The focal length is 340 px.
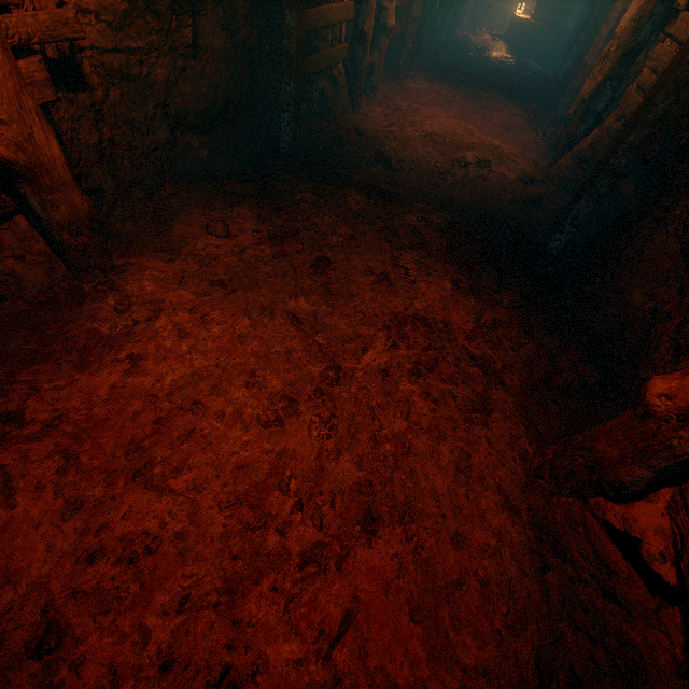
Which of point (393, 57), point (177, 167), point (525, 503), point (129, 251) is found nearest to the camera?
point (525, 503)

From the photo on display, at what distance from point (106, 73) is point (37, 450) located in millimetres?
3297

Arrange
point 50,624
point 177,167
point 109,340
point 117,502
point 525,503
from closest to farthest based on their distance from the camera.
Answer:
1. point 50,624
2. point 117,502
3. point 525,503
4. point 109,340
5. point 177,167

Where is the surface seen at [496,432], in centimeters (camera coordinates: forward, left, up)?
(278, -123, -71)

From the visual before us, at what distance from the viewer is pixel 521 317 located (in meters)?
3.76

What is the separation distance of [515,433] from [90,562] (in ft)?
9.80

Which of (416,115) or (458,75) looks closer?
(416,115)

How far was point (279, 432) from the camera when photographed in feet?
8.32

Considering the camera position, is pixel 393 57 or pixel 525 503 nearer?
pixel 525 503

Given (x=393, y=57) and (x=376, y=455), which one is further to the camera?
(x=393, y=57)

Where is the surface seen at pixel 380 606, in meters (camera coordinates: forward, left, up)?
(2.04, -0.21, -1.55)

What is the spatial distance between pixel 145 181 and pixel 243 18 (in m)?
2.36

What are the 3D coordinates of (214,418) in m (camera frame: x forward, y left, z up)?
(2.59, 0.98, -0.56)

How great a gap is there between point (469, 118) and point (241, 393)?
8661mm

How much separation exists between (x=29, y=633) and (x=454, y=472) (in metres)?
2.58

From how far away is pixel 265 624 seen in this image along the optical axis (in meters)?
1.83

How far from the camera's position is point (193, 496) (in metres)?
2.18

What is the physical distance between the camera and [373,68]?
23.8 ft

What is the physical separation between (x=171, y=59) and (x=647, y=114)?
16.4 feet

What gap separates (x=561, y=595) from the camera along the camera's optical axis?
218 centimetres

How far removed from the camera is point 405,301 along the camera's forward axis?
350cm

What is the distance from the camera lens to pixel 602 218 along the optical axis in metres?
5.09

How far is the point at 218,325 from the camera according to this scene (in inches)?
119
